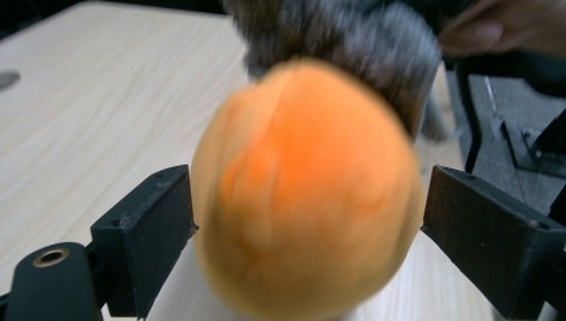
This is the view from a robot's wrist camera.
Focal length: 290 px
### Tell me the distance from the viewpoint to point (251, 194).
9.5 centimeters.

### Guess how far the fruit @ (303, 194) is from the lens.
9.5 centimeters.

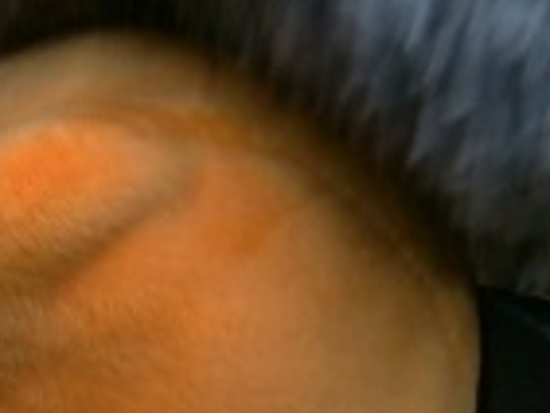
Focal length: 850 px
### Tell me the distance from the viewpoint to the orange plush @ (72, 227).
7.3 centimeters.

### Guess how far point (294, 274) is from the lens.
8.1 centimeters.

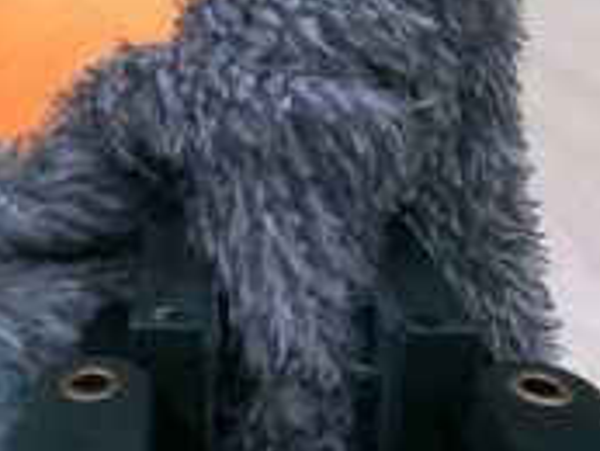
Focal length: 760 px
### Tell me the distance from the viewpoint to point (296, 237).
7.9 centimeters.

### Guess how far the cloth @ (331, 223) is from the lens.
8.0 centimeters.

